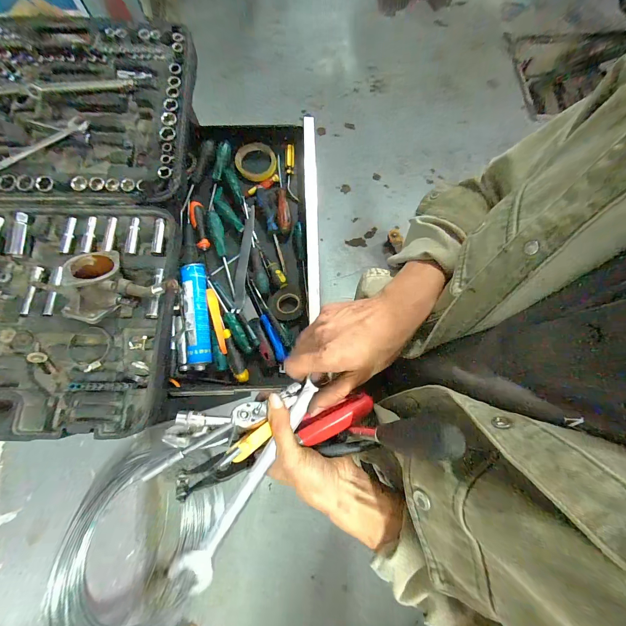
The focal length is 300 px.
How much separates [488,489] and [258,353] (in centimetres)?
46.1

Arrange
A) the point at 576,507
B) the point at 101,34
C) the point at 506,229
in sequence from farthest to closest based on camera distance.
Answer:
the point at 101,34 > the point at 506,229 > the point at 576,507

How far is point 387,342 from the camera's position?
0.298 meters

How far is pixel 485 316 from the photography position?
25.3 cm

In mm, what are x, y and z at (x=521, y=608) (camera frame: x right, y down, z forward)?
(120, 169, 170)

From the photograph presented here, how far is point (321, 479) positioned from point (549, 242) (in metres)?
0.277

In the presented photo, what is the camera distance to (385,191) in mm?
1708

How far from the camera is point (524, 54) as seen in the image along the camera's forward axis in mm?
1867

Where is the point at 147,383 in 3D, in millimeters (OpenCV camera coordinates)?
(-253, 107, 452)

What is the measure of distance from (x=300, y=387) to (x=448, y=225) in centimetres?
25.7

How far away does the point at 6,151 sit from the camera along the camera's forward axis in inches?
20.80

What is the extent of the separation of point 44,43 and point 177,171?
36.1 centimetres

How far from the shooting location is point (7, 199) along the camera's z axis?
49.2 centimetres

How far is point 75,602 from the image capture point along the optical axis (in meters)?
0.899

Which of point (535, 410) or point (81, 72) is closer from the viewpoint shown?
point (535, 410)

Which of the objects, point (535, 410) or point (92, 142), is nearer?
point (535, 410)

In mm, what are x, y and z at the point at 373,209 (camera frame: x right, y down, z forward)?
(348, -591, 1696)

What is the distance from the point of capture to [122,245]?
506mm

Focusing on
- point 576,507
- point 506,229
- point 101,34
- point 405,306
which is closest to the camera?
point 576,507

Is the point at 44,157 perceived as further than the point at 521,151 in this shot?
Yes

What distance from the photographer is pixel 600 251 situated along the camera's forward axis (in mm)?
174

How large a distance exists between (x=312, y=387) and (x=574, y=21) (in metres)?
2.824

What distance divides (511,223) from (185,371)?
0.584 meters
